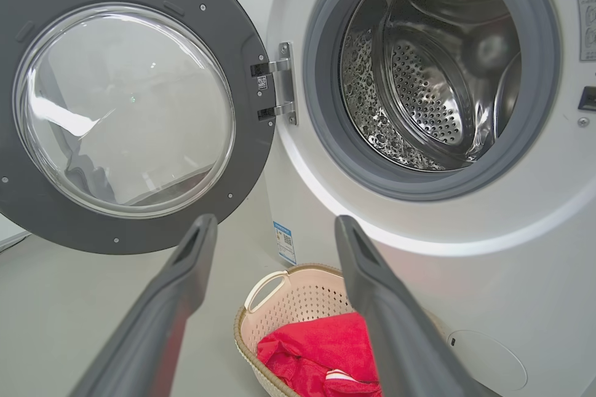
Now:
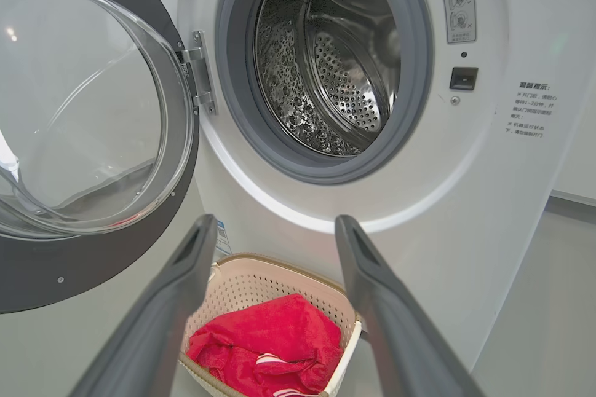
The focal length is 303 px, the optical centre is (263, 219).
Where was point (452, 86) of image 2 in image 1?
[581, 106]
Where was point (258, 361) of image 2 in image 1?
[327, 376]
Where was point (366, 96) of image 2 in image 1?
[447, 106]
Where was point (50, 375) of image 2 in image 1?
hidden
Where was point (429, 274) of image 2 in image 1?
[529, 305]
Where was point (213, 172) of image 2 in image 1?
[286, 181]
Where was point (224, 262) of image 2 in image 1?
[293, 271]
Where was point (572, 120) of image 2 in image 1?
out of view
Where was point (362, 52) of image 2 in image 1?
[447, 61]
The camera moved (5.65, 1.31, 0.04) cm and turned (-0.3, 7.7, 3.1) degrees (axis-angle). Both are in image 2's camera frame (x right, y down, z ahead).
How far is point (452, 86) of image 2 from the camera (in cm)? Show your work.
In image 1: (581, 106)
Lens distortion: too large to triangulate
Depth: about 28.8 cm
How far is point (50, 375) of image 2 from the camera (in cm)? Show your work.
In image 1: hidden, so can't triangulate
Depth: about 55.9 cm
